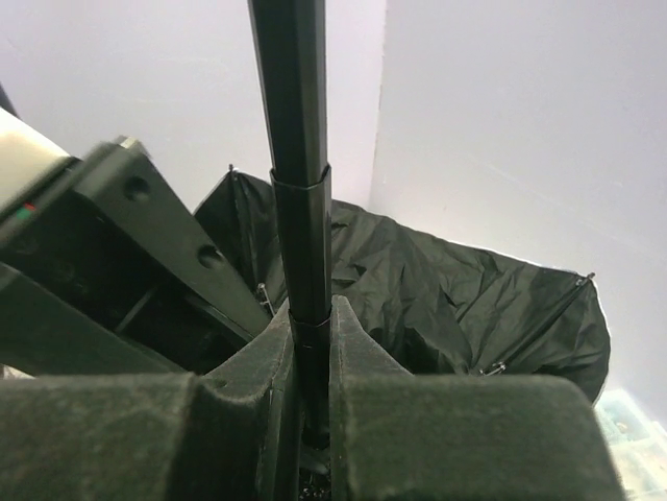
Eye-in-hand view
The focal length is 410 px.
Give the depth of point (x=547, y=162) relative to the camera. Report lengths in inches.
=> 21.7 inches.
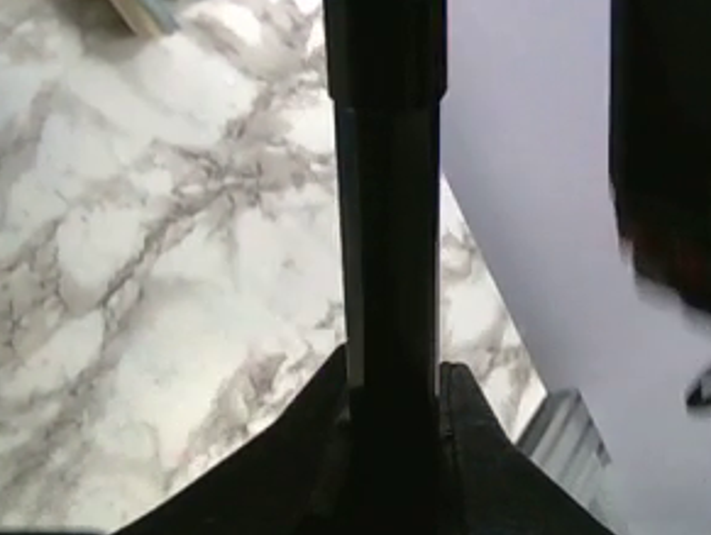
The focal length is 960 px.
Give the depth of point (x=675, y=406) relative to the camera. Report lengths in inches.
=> 36.0 inches.
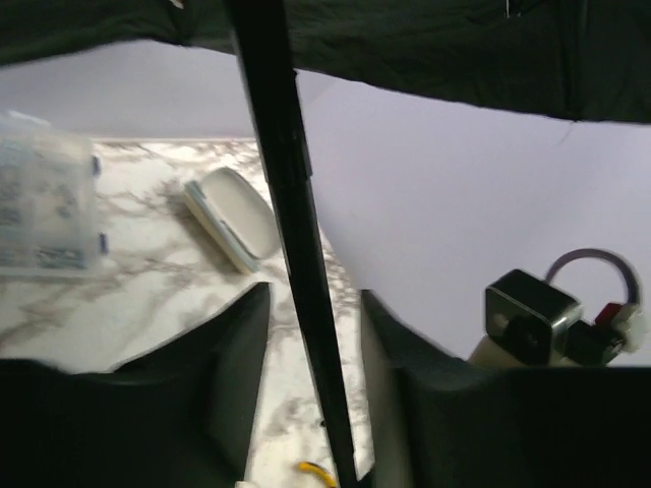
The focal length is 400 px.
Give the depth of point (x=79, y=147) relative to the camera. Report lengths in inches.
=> 20.9 inches.
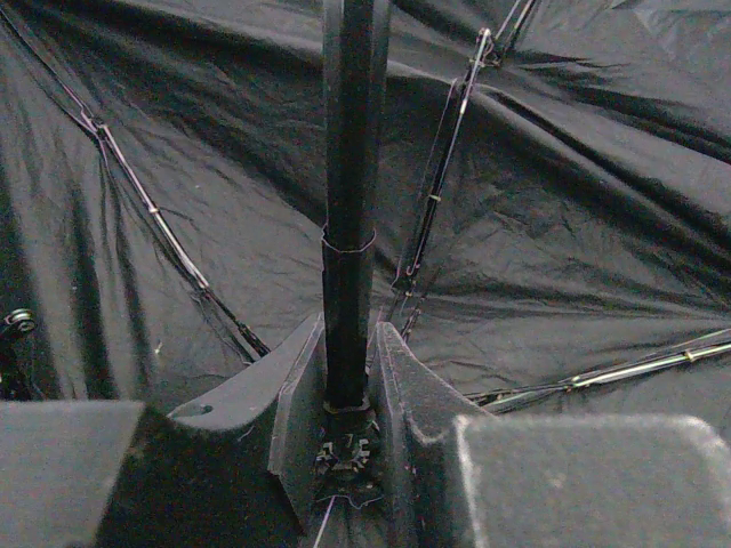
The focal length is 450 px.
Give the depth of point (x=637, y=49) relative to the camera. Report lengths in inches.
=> 13.9 inches.
